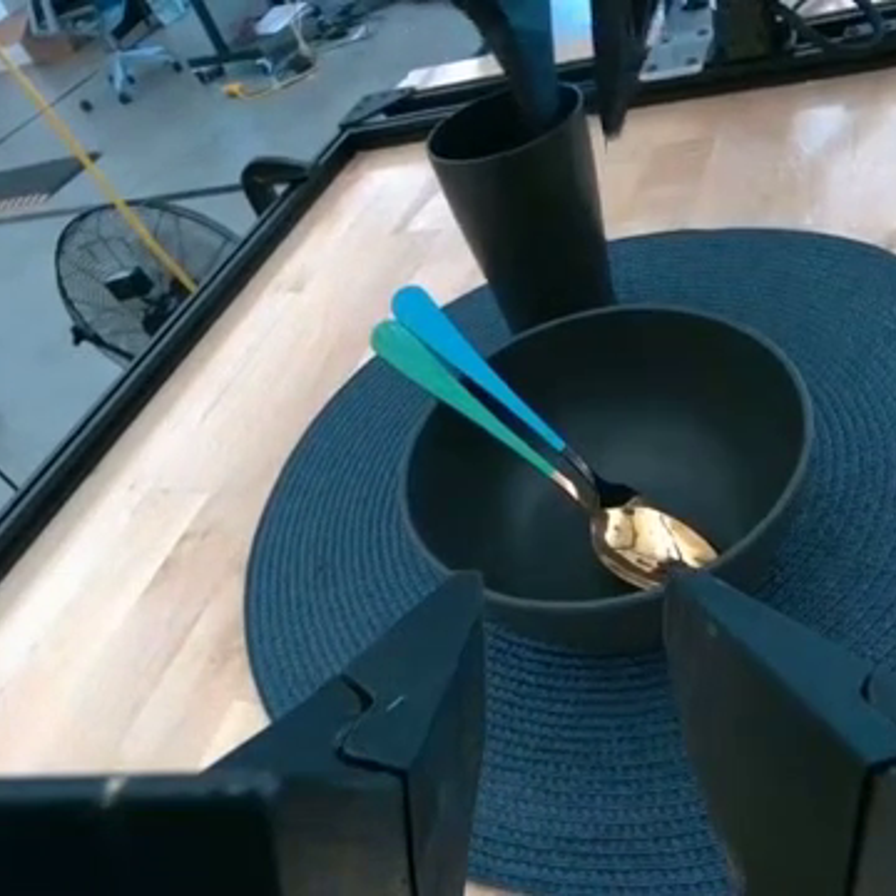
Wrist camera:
If the gripper's shell got scuffed by the green handle, which side, right or left in the camera's view, would the scuff least likely be on? -> Right.
If pixels are streamed from the bottom row upward, does the green handle arrive before the dark cup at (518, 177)? -> Yes.
If y increases upward from the bottom of the image, is the y of the dark cup minus the y of the green handle positive or negative? -> Positive.
